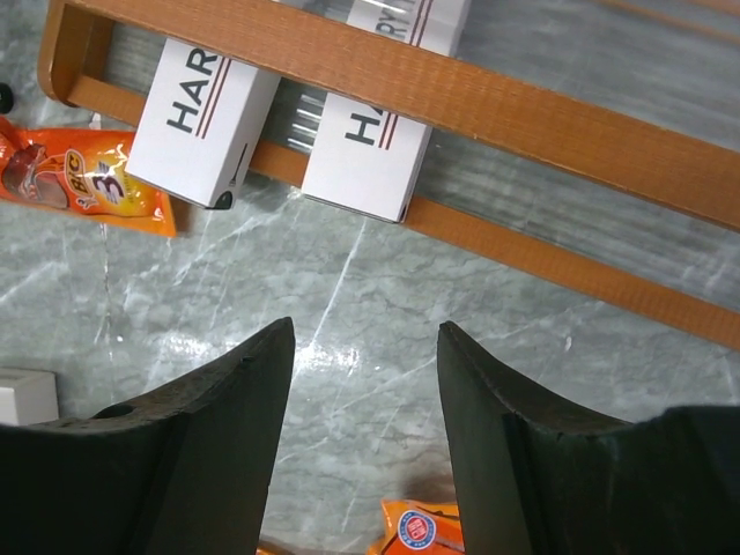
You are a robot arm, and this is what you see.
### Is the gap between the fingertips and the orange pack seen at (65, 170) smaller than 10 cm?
no

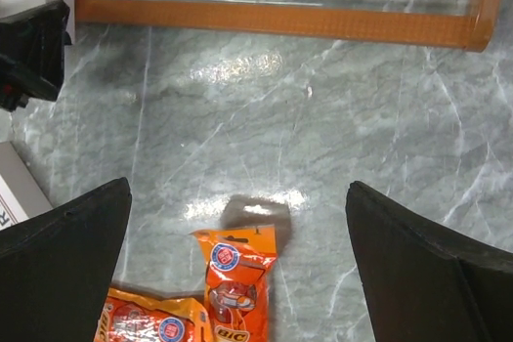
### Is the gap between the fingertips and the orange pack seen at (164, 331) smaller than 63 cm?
yes

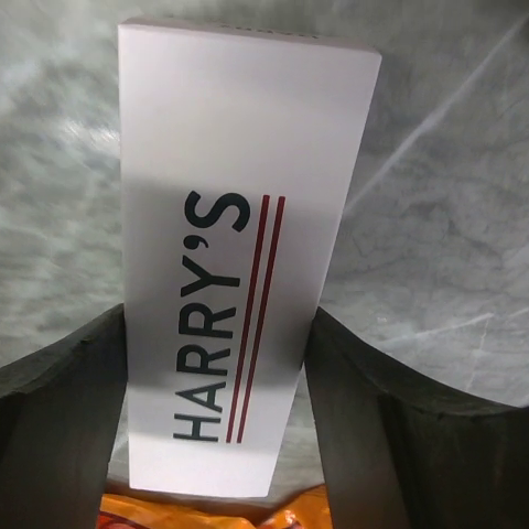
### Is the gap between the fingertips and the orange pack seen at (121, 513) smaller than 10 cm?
no

